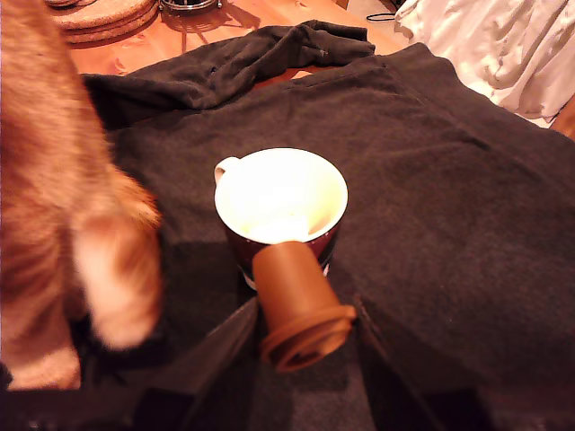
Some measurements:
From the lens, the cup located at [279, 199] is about 0.29 m away.
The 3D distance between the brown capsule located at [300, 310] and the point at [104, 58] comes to 0.50 m.
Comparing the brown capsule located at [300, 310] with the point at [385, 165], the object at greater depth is the point at [385, 165].
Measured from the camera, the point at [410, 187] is 0.35 m away.
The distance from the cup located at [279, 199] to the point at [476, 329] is 0.16 m.
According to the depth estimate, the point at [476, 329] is 0.27 m from the camera.
